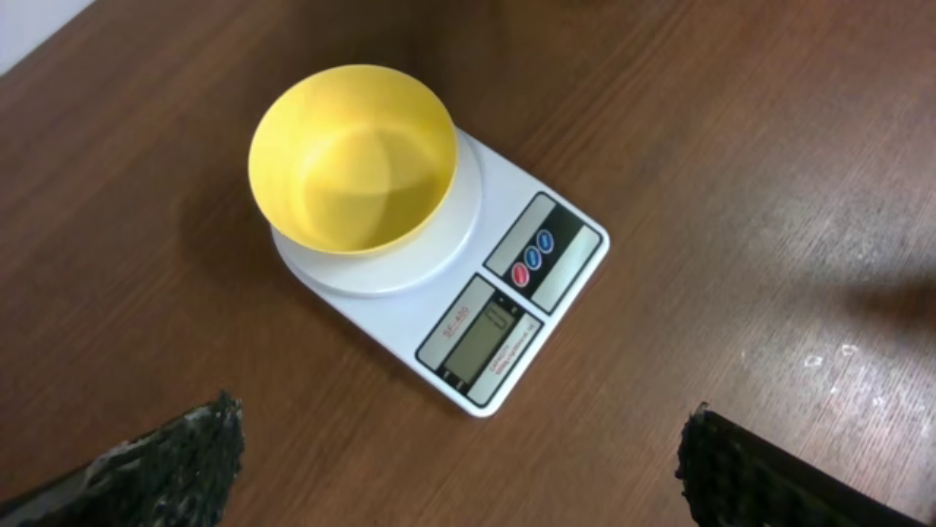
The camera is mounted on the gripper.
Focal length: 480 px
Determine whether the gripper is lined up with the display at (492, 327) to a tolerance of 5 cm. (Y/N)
N.
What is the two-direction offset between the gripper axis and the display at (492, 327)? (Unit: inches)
0.6 in right, then 3.9 in down.
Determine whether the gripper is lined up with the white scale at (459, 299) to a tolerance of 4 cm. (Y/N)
N.
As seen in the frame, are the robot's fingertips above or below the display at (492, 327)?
Below.
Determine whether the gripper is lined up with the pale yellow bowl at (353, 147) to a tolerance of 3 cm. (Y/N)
N.
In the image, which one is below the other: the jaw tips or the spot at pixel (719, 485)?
The spot at pixel (719, 485).
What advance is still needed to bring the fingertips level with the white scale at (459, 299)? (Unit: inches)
Approximately 7.8 in.
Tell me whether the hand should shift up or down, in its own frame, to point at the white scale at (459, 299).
Down.
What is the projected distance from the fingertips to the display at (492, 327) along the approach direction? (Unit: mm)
Approximately 188 mm.
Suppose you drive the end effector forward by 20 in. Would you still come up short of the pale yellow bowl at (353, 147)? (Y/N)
N.
